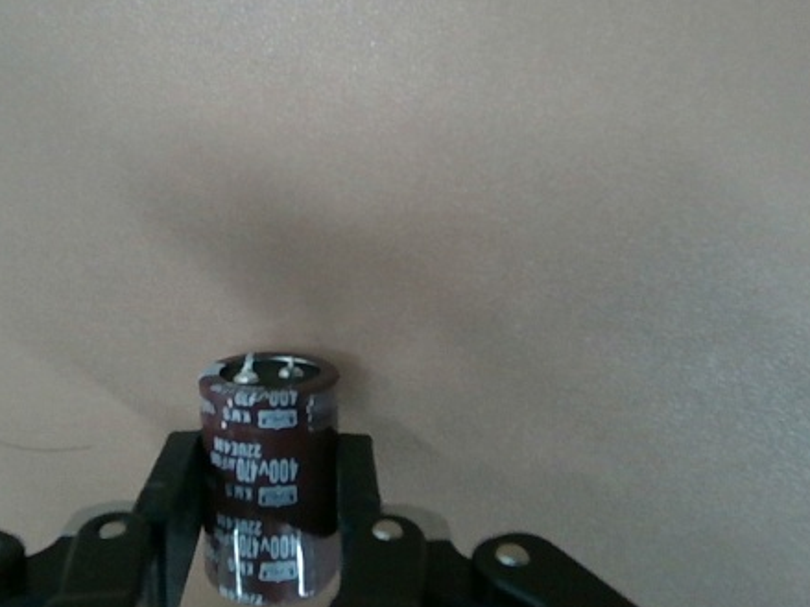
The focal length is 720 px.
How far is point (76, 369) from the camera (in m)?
0.185
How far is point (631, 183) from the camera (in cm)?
16.1
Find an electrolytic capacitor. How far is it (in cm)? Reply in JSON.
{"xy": [266, 451], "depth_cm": 14.1}
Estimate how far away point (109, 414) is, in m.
0.186
